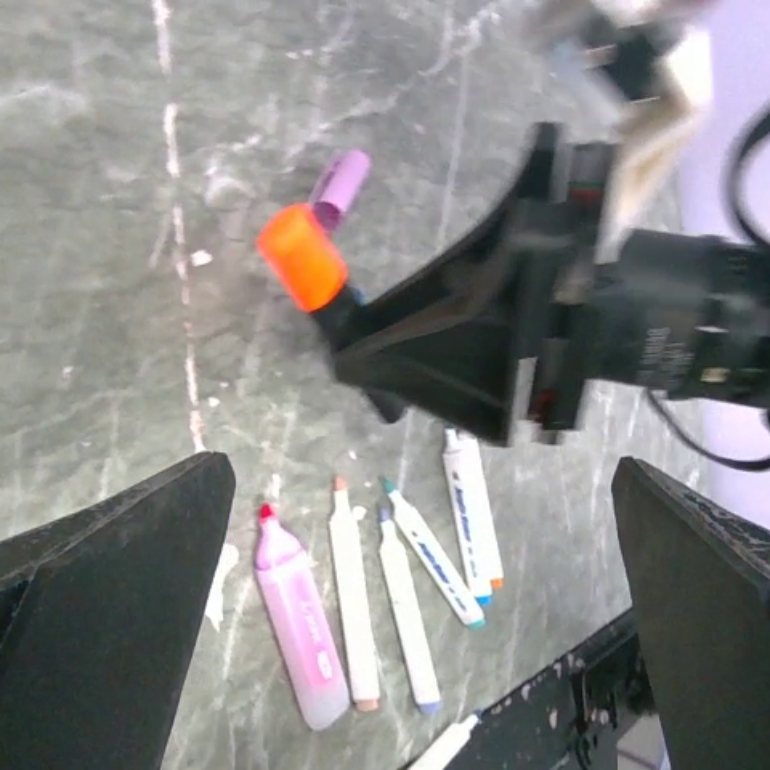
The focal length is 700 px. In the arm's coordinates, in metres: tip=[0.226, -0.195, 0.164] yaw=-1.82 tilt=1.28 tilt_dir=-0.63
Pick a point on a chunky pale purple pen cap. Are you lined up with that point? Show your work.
Chunky pale purple pen cap: pixel (334, 193)
Going straight down, the gripper lands at: (88, 491)
Error right in the image ≈ 0.085 m
Error up in the image ≈ 0.142 m
Image right, in the arm's axes = (cos(yaw), sin(yaw)) = (cos(-1.82), sin(-1.82)) = (-0.247, -0.969)
Image up, in the arm's axes = (-sin(yaw), cos(yaw)) = (0.969, -0.247)
Move = error right × image right + error up × image up = 0.085 × (-0.247, -0.969) + 0.142 × (0.969, -0.247) = (0.117, -0.117) m
New position = tip + move = (0.226, -0.195) + (0.117, -0.117) = (0.343, -0.312) m
Distance to move = √(0.117² + (-0.117)²) = 0.165 m
Lined up (within 0.02 m)? 0.165 ≥ 0.02, so no
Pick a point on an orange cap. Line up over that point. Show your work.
Orange cap: pixel (302, 255)
Going straight down, the gripper lands at: (88, 491)
Error right in the image ≈ 0.040 m
Error up in the image ≈ 0.087 m
Image right, in the arm's axes = (cos(yaw), sin(yaw)) = (cos(-1.82), sin(-1.82)) = (-0.247, -0.969)
Image up, in the arm's axes = (-sin(yaw), cos(yaw)) = (0.969, -0.247)
Move = error right × image right + error up × image up = 0.040 × (-0.247, -0.969) + 0.087 × (0.969, -0.247) = (0.074, -0.060) m
New position = tip + move = (0.226, -0.195) + (0.074, -0.060) = (0.300, -0.255) m
Distance to move = √(0.074² + (-0.060)²) = 0.095 m
Already lined up (within 0.02 m)? 0.095 ≥ 0.02, so no
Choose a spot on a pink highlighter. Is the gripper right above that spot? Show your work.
Pink highlighter: pixel (292, 597)
Going straight down, the gripper lands at: (88, 491)
Error right in the image ≈ 0.084 m
Error up in the image ≈ -0.041 m
Image right, in the arm's axes = (cos(yaw), sin(yaw)) = (cos(-1.82), sin(-1.82)) = (-0.247, -0.969)
Image up, in the arm's axes = (-sin(yaw), cos(yaw)) = (0.969, -0.247)
Move = error right × image right + error up × image up = 0.084 × (-0.247, -0.969) + (-0.041) × (0.969, -0.247) = (-0.060, -0.071) m
New position = tip + move = (0.226, -0.195) + (-0.060, -0.071) = (0.166, -0.266) m
Distance to move = √((-0.060)² + (-0.071)²) = 0.093 m
Lined up (within 0.02 m)? 0.093 ≥ 0.02, so no
